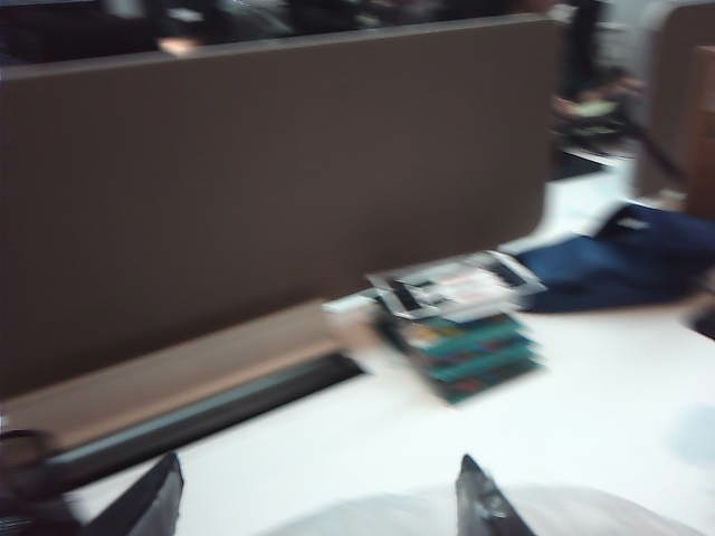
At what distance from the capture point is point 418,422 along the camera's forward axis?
1.704 feet

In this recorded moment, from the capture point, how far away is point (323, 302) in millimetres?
641

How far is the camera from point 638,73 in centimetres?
83.7

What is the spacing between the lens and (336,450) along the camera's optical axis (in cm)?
49.5

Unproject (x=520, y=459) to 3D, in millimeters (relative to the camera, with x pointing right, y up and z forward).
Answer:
(141, -176, 470)

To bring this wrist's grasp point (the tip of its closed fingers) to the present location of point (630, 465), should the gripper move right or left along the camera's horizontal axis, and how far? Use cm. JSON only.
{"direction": "right", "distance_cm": 24.5}

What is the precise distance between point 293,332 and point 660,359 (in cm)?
42.9

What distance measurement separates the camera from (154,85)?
48.9cm

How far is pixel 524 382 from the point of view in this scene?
561 millimetres

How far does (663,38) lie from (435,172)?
0.44m

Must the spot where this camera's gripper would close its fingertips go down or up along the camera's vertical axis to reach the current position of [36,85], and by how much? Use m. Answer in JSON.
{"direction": "up", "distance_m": 0.199}

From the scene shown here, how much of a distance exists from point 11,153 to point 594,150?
4.089 ft

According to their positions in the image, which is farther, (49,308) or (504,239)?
(504,239)

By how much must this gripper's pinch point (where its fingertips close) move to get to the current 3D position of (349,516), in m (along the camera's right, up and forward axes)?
(-0.006, -0.172, 0.337)

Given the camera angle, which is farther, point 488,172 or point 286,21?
point 286,21

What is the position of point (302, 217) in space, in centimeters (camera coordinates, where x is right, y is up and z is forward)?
(-7.9, 6.4, 61.7)

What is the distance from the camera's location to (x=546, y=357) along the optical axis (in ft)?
1.95

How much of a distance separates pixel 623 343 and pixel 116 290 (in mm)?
583

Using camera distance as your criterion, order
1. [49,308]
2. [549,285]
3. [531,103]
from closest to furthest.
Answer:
[49,308] < [549,285] < [531,103]

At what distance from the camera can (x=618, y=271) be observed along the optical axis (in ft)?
2.13

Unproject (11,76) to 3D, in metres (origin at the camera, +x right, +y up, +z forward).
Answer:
(-0.305, 0.166, 0.435)

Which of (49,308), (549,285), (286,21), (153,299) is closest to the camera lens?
(49,308)

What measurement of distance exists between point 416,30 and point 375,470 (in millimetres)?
488

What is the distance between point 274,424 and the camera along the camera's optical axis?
1.742ft

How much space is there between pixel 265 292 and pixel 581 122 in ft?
3.52

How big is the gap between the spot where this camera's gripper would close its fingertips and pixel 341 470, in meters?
0.41

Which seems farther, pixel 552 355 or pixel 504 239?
pixel 504 239
